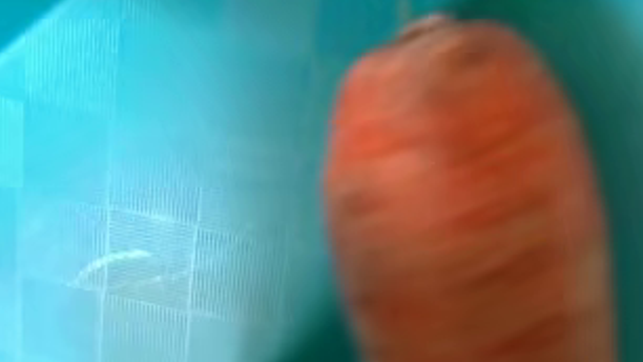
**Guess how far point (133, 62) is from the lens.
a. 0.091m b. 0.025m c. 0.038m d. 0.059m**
a

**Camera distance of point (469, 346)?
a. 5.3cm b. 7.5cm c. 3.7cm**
b

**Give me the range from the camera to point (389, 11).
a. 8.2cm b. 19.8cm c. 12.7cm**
a

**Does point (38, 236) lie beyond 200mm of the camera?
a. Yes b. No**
b

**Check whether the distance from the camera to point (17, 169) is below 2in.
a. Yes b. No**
b

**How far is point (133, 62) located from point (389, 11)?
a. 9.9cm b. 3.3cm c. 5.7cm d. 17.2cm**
b

